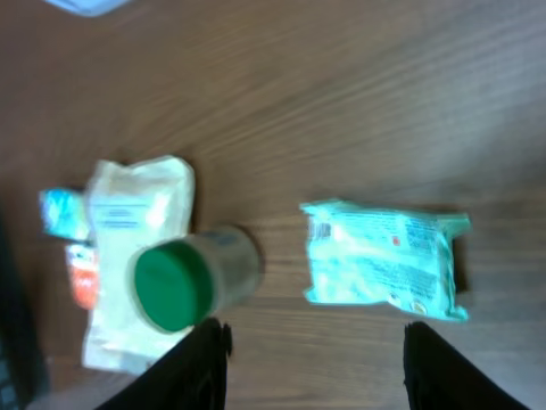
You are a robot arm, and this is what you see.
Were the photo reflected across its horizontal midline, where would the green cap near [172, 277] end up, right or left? Left
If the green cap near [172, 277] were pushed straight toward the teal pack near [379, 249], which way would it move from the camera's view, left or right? Right
